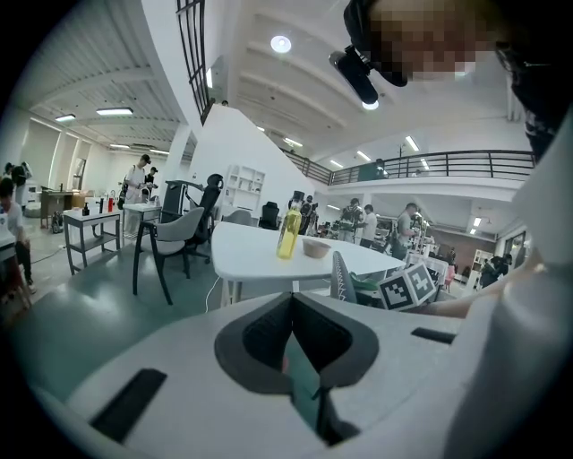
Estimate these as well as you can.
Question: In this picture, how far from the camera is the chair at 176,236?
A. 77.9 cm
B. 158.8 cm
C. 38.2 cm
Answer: A

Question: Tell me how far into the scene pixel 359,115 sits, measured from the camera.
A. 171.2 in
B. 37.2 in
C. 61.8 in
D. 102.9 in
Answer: A

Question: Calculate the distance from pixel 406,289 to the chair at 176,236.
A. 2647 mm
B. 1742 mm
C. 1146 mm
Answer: C

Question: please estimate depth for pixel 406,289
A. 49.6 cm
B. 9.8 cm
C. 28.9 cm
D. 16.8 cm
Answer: D

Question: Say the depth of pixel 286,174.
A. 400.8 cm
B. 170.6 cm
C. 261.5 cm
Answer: A

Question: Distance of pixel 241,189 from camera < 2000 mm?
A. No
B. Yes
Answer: A

